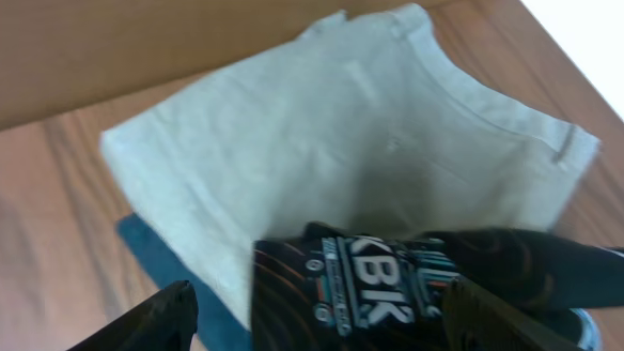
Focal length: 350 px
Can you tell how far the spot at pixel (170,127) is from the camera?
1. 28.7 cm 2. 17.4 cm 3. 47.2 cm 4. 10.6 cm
1. 28.7 cm
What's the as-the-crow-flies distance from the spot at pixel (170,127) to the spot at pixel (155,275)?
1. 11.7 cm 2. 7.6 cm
1. 11.7 cm
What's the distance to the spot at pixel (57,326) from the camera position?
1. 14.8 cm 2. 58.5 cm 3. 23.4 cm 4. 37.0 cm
3. 23.4 cm
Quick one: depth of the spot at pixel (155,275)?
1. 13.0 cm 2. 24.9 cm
2. 24.9 cm
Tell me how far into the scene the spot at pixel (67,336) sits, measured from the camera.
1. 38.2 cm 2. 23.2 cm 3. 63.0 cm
2. 23.2 cm
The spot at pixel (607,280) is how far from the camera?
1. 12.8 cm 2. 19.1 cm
2. 19.1 cm
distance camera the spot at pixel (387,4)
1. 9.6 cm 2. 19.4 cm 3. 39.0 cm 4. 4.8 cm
3. 39.0 cm
